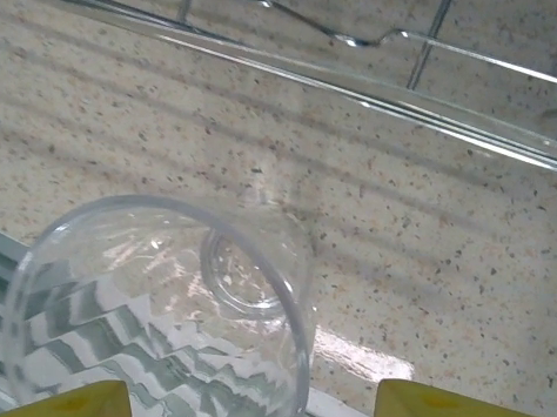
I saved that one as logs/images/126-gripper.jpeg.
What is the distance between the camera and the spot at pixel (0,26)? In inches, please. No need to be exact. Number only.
10

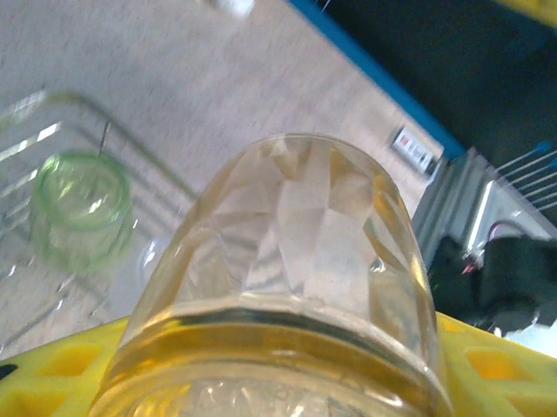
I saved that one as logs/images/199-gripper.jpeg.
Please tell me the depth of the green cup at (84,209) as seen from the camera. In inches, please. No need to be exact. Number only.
8

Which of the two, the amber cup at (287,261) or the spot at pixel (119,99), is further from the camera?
spot at pixel (119,99)

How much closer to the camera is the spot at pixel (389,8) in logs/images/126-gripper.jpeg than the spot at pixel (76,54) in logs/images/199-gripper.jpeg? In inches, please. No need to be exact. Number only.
5

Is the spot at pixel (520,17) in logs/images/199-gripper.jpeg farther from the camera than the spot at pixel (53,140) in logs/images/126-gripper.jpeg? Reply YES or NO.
YES

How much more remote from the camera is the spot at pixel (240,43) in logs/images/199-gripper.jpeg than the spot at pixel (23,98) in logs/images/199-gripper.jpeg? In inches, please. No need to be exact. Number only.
6

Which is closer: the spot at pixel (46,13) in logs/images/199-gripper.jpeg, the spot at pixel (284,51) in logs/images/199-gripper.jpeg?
spot at pixel (46,13) in logs/images/199-gripper.jpeg

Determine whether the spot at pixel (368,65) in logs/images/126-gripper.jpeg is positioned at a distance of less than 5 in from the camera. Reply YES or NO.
NO

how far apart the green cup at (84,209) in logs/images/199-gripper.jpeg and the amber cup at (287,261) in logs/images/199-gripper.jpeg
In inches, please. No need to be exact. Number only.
8

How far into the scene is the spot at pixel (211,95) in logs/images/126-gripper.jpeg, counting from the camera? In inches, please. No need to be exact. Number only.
10

